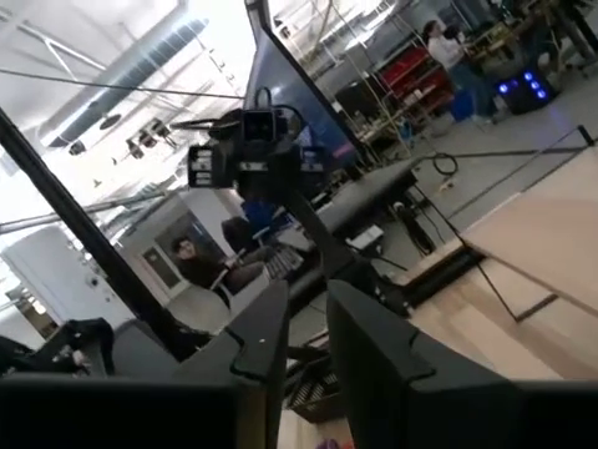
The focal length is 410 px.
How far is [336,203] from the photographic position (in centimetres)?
148.5

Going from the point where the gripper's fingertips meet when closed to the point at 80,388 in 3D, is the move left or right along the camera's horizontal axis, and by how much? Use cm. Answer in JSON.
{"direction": "left", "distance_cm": 2.2}

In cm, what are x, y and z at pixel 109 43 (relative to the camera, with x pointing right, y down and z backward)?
(-177.2, -169.1, -364.4)

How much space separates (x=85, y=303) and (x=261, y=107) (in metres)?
4.221

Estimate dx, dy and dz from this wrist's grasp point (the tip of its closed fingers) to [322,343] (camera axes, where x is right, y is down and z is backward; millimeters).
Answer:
(47, 244, -791)

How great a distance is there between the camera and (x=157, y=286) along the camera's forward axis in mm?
4895

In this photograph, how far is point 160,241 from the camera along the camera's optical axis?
4.951m

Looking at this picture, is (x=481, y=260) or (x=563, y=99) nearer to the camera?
(x=481, y=260)

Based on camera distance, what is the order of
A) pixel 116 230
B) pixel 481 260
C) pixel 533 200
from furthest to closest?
1. pixel 116 230
2. pixel 481 260
3. pixel 533 200

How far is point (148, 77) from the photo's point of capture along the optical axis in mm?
4153

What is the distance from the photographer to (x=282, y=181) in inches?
19.89

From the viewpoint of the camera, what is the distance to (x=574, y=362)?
1.540 ft

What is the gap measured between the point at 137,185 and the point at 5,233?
62.15 inches

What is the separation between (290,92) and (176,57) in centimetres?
370.6

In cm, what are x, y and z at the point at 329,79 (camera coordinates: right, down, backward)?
(39.1, -190.8, -537.4)

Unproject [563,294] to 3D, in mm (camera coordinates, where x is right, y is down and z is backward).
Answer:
(219, 58, -350)

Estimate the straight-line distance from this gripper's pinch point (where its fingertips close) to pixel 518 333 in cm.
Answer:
55.1

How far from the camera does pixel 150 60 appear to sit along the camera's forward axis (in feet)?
12.619

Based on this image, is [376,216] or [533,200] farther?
[376,216]

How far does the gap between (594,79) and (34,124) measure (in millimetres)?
5580

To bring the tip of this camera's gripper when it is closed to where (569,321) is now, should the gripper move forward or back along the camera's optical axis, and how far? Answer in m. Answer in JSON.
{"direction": "forward", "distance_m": 0.415}

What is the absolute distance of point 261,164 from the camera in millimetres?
518

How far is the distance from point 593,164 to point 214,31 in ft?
13.777

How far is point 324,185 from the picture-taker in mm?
534

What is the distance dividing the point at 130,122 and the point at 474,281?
5.078 meters

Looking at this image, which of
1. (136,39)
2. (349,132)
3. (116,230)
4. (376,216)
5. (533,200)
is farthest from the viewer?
(116,230)

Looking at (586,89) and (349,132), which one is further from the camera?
(586,89)
